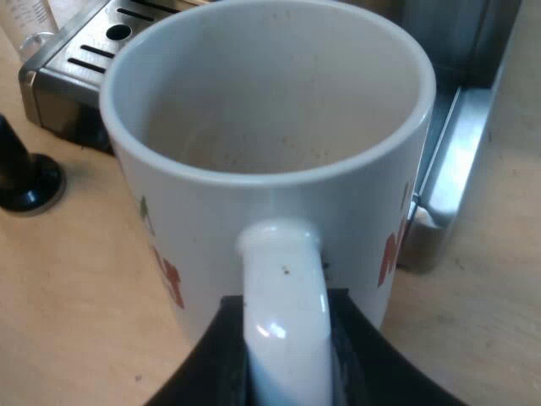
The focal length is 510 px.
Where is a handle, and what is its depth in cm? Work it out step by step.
Position in the image: (286, 304)
Edge pixels: (243, 316), (327, 310)
Size in the image = √((327 - 243)² + (316 - 310)²) = 84 px
True size ≈ 1.5 cm
Depth = focal length × true size / size in the image = 510 × 1.5 / 84 = 9.1 cm
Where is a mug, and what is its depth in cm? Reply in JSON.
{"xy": [267, 122], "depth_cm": 17.8}
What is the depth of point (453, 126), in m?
0.347
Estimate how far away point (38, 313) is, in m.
0.336
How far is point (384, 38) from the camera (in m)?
0.144
